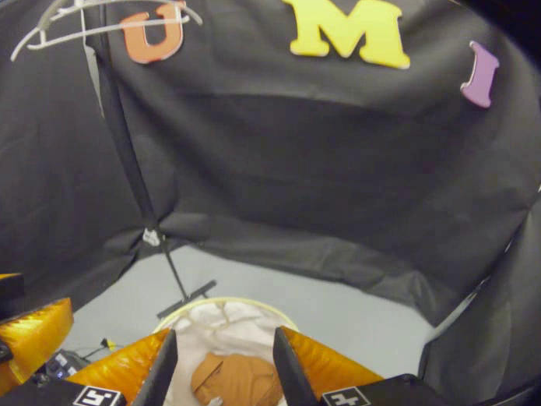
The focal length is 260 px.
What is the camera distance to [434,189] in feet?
2.330

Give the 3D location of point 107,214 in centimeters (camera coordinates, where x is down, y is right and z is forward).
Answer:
(4.1, -74.2, 96.7)

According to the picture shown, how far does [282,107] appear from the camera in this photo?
698 mm

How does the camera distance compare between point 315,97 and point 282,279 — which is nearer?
point 315,97

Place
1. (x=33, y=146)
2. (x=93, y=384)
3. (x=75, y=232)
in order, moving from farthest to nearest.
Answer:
(x=75, y=232) > (x=33, y=146) > (x=93, y=384)

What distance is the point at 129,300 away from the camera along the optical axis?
0.883m

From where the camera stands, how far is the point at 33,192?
0.719 metres

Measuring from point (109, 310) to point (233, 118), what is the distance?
1.031 meters

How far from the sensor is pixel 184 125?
793 mm

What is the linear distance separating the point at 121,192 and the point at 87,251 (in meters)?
0.440

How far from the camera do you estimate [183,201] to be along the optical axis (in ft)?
3.312

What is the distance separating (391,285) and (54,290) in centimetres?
166.1

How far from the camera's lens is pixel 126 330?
2.454ft

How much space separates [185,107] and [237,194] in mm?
407

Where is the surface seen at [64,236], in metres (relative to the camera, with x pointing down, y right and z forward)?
(0.155, -1.004, 0.915)

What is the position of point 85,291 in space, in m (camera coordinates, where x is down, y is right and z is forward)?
(0.482, -0.920, 0.923)

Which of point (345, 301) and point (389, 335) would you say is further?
point (345, 301)

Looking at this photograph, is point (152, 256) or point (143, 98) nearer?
point (143, 98)

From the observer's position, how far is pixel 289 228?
3.192 ft

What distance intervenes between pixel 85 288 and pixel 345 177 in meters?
1.306

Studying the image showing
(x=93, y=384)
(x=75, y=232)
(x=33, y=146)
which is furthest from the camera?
(x=75, y=232)

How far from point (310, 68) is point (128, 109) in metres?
0.663

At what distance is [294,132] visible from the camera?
0.741m
